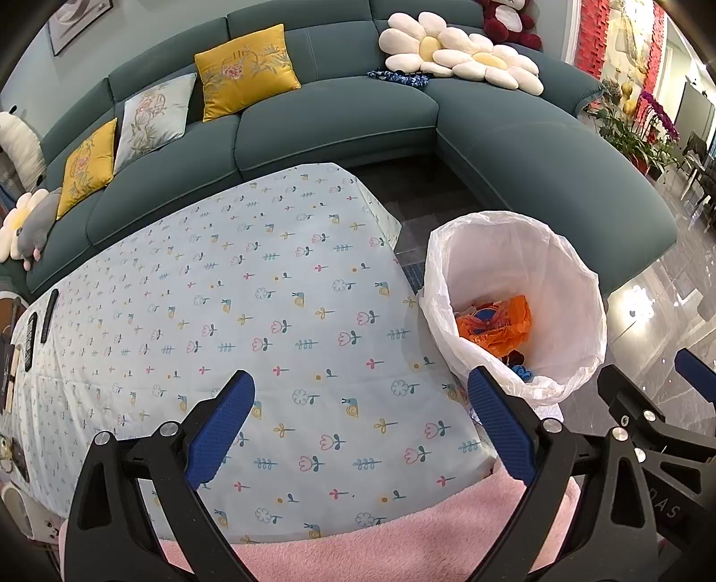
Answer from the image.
Looking at point (228, 286) and point (484, 412), the one further back is point (228, 286).
Comparing how far point (382, 346) and point (506, 406) are from the camera, the nearer is point (506, 406).
Relative to the camera, point (439, 146) sits at a depth of 32.9 inches.
The distance between the lens and point (247, 75) is 30.9 inches.
Point (444, 313) sits 9.5 inches from the camera.
The vector from point (439, 146) to point (484, 412) has a length of 37.5 inches.
